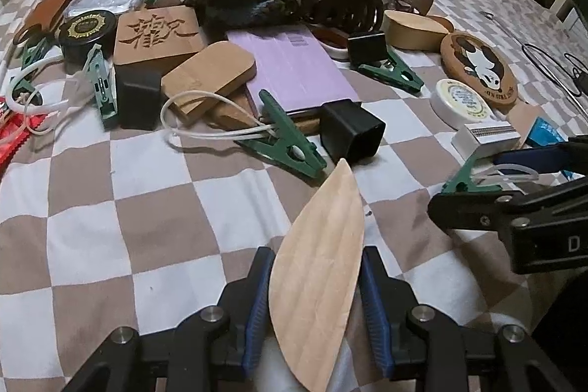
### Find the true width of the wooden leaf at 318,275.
~30 millimetres

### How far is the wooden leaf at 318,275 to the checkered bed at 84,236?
~100 millimetres

